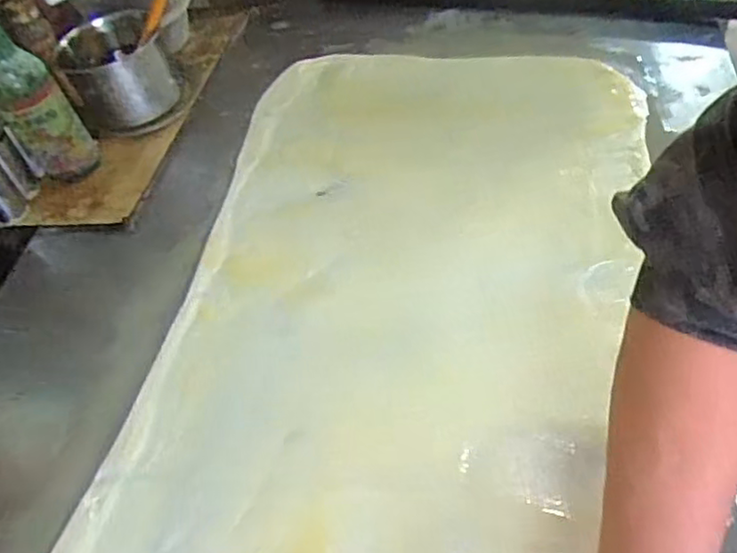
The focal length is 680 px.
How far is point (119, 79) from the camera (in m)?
0.788
